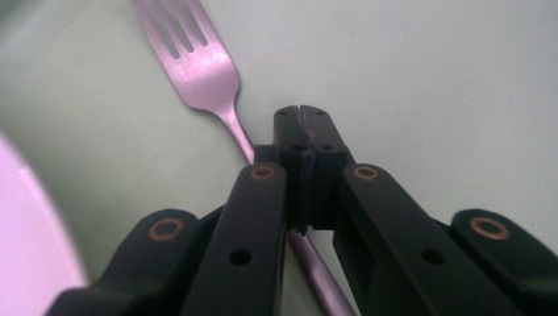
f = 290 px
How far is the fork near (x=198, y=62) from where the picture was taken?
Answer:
10.7 centimeters.
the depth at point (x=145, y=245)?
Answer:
5.9 centimeters.
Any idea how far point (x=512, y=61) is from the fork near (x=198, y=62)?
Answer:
14.0 centimeters.
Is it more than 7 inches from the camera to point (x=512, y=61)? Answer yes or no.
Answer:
No.
